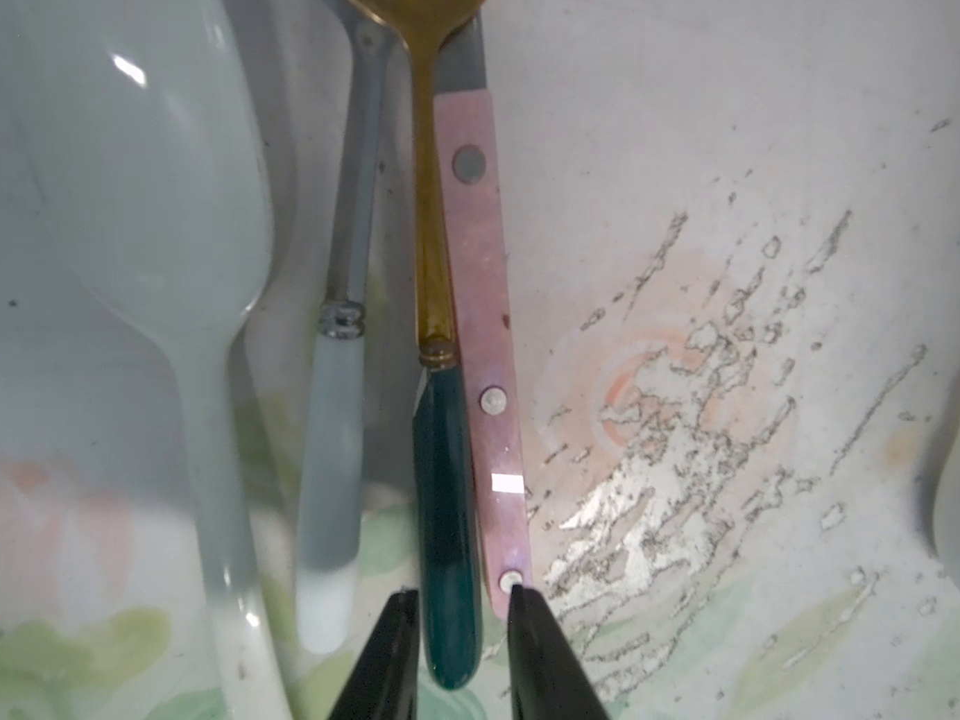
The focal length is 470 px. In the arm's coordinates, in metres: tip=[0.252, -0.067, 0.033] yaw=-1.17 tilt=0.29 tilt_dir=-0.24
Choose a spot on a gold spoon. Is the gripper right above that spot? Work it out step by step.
Gold spoon: pixel (446, 537)
Where the gripper would land: (457, 553)
Offset right in the image ≈ -0.003 m
Offset up in the image ≈ 0.004 m
Image right, in the arm's axes = (cos(yaw), sin(yaw)) = (cos(-1.17), sin(-1.17)) = (0.390, -0.921)
Image up, in the arm's axes = (-sin(yaw), cos(yaw)) = (0.921, 0.390)
Move = offset right · image right + offset up · image up = -0.003 · (0.390, -0.921) + 0.004 · (0.921, 0.390) = (0.003, 0.004) m
Target = tip + move = (0.252, -0.067) + (0.003, 0.004) = (0.255, -0.063) m
Distance to move = √(0.003² + 0.004²) = 0.005 m
Lined up (within 0.02 m)? 0.005 < 0.02, so yes
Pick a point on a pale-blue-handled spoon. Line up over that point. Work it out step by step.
Pale-blue-handled spoon: pixel (331, 464)
Where the gripper would land: (457, 553)
Offset right in the image ≈ -0.026 m
Offset up in the image ≈ 0.022 m
Image right, in the arm's axes = (cos(yaw), sin(yaw)) = (cos(-1.17), sin(-1.17)) = (0.390, -0.921)
Image up, in the arm's axes = (-sin(yaw), cos(yaw)) = (0.921, 0.390)
Move = offset right · image right + offset up · image up = -0.026 · (0.390, -0.921) + 0.022 · (0.921, 0.390) = (0.010, 0.033) m
Target = tip + move = (0.252, -0.067) + (0.010, 0.033) = (0.262, -0.034) m
Distance to move = √(0.010² + 0.033²) = 0.034 m
Lined up already (within 0.02 m)? 0.034 ≥ 0.02, so no
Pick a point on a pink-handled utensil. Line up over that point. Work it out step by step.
Pink-handled utensil: pixel (483, 320)
Where the gripper would land: (457, 553)
Offset right in the image ≈ 0.006 m
Offset up in the image ≈ 0.050 m
Image right, in the arm's axes = (cos(yaw), sin(yaw)) = (cos(-1.17), sin(-1.17)) = (0.390, -0.921)
Image up, in the arm's axes = (-sin(yaw), cos(yaw)) = (0.921, 0.390)
Move = offset right · image right + offset up · image up = 0.006 · (0.390, -0.921) + 0.050 · (0.921, 0.390) = (0.048, 0.014) m
Target = tip + move = (0.252, -0.067) + (0.048, 0.014) = (0.300, -0.053) m
Distance to move = √(0.048² + 0.014²) = 0.050 m
Lined up already (within 0.02 m)? 0.050 ≥ 0.02, so no
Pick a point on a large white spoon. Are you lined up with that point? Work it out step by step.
Large white spoon: pixel (137, 176)
Where the gripper would land: (457, 553)
Offset right in the image ≈ -0.055 m
Offset up in the image ≈ 0.076 m
Image right, in the arm's axes = (cos(yaw), sin(yaw)) = (cos(-1.17), sin(-1.17)) = (0.390, -0.921)
Image up, in the arm's axes = (-sin(yaw), cos(yaw)) = (0.921, 0.390)
Move = offset right · image right + offset up · image up = -0.055 · (0.390, -0.921) + 0.076 · (0.921, 0.390) = (0.049, 0.080) m
Target = tip + move = (0.252, -0.067) + (0.049, 0.080) = (0.301, 0.013) m
Distance to move = √(0.049² + 0.080²) = 0.094 m
Lined up (within 0.02 m)? 0.094 ≥ 0.02, so no
